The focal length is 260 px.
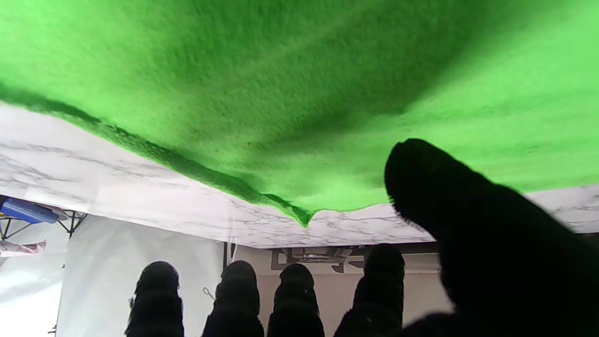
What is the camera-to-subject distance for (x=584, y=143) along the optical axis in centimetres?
13.3

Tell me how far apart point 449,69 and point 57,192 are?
0.282m

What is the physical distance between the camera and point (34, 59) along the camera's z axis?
7.9 centimetres

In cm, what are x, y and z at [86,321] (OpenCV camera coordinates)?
(-103.1, 74.1, 121.6)

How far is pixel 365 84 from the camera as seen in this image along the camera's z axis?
0.092 meters

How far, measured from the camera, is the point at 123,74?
8.6 centimetres

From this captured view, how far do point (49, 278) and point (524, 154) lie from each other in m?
2.224

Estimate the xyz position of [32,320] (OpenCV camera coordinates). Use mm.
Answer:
(-1581, 900, 1460)

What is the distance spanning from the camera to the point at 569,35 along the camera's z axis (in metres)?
0.074

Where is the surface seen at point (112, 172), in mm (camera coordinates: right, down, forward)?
(-124, 3, 170)

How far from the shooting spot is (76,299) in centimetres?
125.2

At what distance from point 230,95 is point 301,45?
0.113 feet

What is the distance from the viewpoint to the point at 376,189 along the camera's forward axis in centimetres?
19.9

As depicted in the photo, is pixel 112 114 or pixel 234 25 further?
pixel 112 114

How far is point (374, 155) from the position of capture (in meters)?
0.144

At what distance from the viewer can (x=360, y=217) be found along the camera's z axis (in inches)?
11.64

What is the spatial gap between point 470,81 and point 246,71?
7.6 centimetres

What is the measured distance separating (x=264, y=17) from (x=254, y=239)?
424 millimetres

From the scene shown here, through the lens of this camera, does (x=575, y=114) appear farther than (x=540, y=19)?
Yes

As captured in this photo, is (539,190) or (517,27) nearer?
(517,27)

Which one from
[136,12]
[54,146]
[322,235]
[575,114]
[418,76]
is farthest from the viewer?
[322,235]

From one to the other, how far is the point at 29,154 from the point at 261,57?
0.158m

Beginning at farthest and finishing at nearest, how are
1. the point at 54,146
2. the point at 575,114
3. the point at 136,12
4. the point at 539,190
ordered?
the point at 539,190, the point at 54,146, the point at 575,114, the point at 136,12
